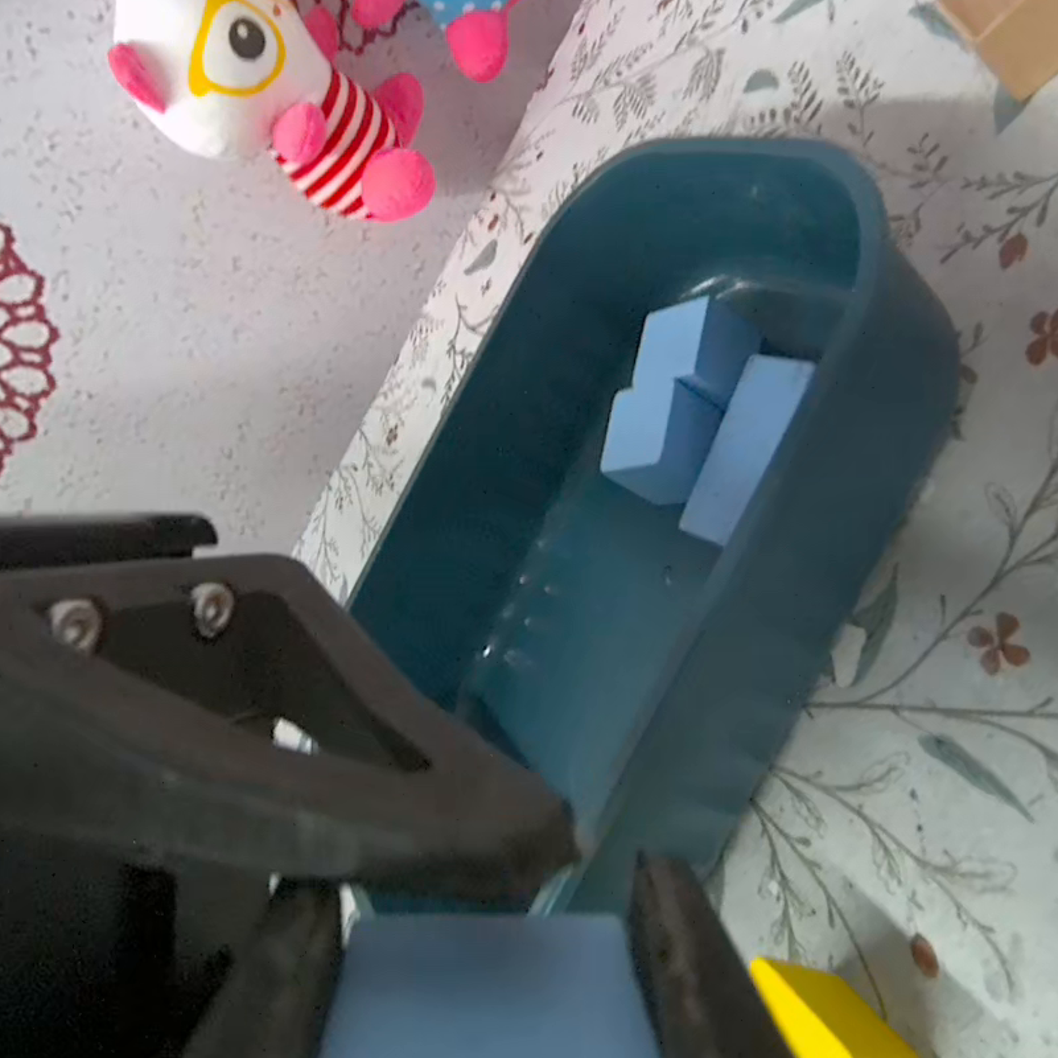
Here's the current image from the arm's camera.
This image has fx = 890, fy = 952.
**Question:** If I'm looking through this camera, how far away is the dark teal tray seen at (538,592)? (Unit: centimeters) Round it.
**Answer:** 36 cm.

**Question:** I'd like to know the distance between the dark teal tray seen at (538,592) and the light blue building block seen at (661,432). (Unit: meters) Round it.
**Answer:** 0.10 m.

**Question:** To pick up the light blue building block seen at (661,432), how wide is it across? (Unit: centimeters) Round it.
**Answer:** 4 cm.

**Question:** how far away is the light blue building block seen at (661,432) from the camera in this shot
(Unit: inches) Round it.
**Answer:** 12 in.

